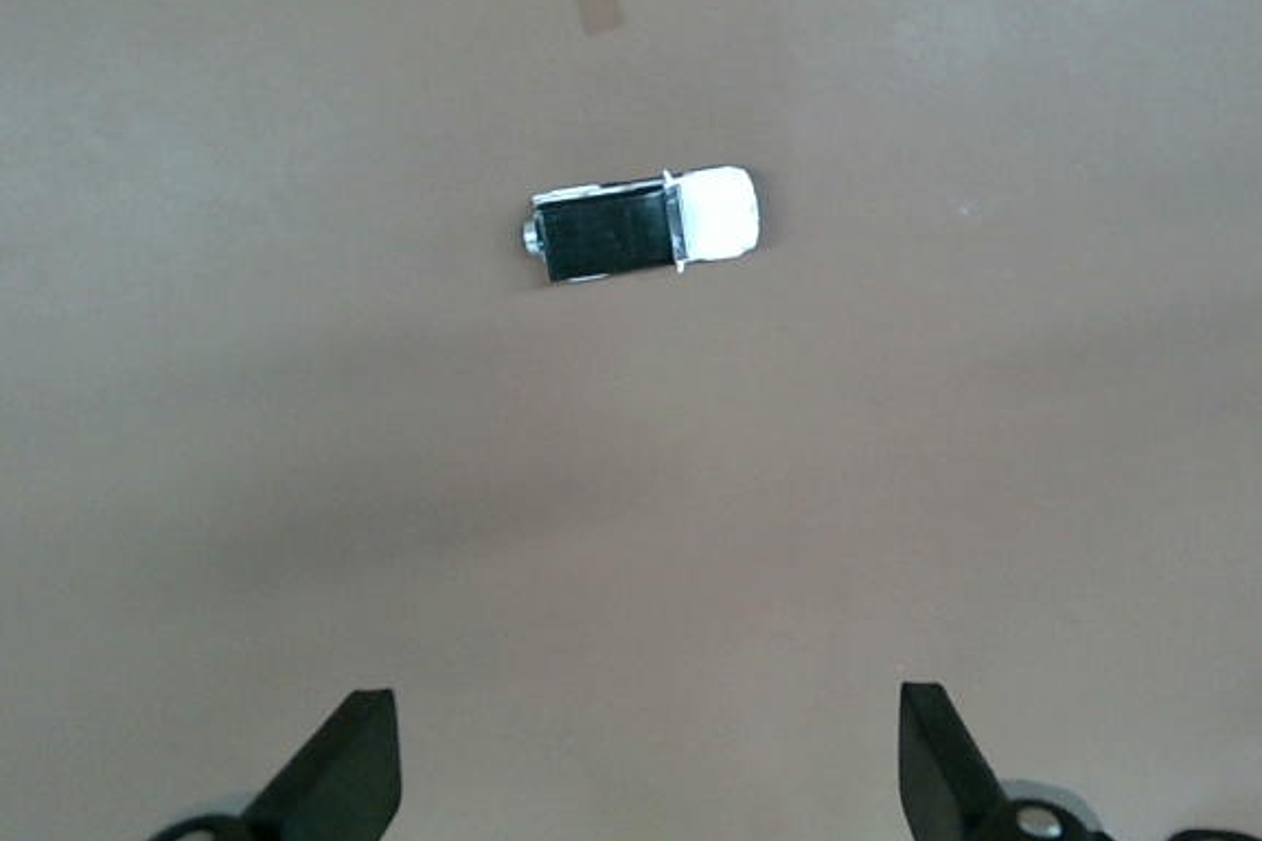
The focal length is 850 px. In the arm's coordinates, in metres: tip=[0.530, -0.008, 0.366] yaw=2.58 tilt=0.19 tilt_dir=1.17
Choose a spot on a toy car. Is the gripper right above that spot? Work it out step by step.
Toy car: pixel (697, 215)
Going straight down, the gripper lands at: (670, 321)
Offset right in the picture ≈ 0.018 m
Offset up in the picture ≈ 0.066 m
Picture right, in the arm's axes = (cos(yaw), sin(yaw)) = (cos(2.58), sin(2.58)) = (-0.846, 0.533)
Picture up, in the arm's axes = (-sin(yaw), cos(yaw)) = (-0.533, -0.846)
Move = offset right * picture right + offset up * picture up = 0.018 * (-0.846, 0.533) + 0.066 * (-0.533, -0.846) = (-0.050, -0.046) m
Target = tip + move = (0.530, -0.008) + (-0.050, -0.046) = (0.480, -0.054) m
Length of the move = sqrt((-0.050)^2 + (-0.046)^2) = 0.068 m
Lined up (within 0.02 m)? 0.068 >= 0.02, so no
